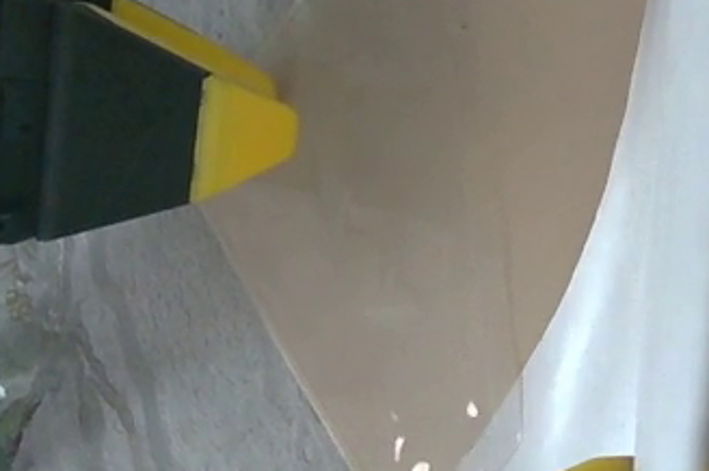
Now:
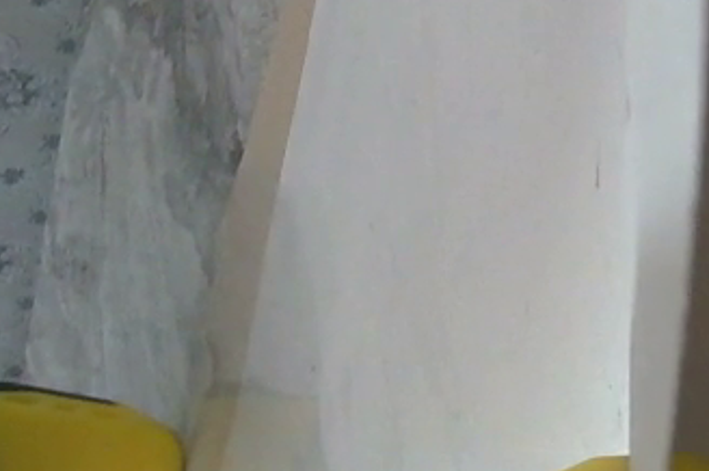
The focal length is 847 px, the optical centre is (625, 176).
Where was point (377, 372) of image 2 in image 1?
[551, 30]
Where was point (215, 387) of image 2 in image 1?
[310, 29]
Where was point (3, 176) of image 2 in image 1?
out of view
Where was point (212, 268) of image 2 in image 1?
out of view
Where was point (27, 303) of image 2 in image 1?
out of view
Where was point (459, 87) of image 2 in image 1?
out of view
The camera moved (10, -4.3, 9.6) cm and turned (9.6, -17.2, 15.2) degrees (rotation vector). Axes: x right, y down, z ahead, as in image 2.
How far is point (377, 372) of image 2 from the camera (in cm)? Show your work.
In image 1: (551, 30)
Lens distortion: small
Without the rotation = (551, 30) rotated by (-9.6, 17.2, -15.2) degrees = (788, 162)
Parallax in x = 788 - 377 = 411 px
Pixels from centre = 788 - 625 = 163 px
Depth = (focal length · move right - pixels from centre · move ahead) / parallax = (847 · 10 - 163 · 9.6) / 411 = (8470 - 1564.8) / 411 = 6905.2 / 411 = 16.8 cm
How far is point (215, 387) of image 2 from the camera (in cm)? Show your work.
In image 1: (310, 29)
Lens distortion: small
Without the rotation = (310, 29) rotated by (-9.6, 17.2, -15.2) degrees = (570, 225)
Parallax in x = 570 - 215 = 355 px
Pixels from centre = 570 - 625 = -55 px
Depth = (focal length · move right - pixels from centre · move ahead) / parallax = (847 · 10 - (-55) · 9.6) / 355 = (8470 - (-528)) / 355 = 8998 / 355 = 25.3 cm
